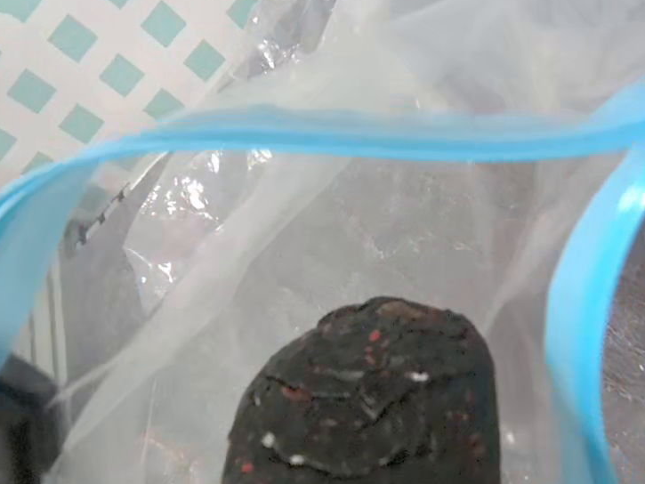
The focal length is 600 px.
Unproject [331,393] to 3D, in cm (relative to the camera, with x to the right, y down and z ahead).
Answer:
(0.1, 2.0, 8.5)

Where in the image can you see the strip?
[293,132]

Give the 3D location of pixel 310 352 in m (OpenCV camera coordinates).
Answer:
(-0.002, 0.016, 0.092)

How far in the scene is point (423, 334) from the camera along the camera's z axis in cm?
9.2

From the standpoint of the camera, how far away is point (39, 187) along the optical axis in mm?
83

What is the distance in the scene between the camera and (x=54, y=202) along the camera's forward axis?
0.281ft

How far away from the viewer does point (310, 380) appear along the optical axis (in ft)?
0.285

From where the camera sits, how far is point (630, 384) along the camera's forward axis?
0.225 meters

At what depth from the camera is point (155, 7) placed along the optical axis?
548 millimetres

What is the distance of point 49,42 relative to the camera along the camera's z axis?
0.534m

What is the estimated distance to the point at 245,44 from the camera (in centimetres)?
58.4
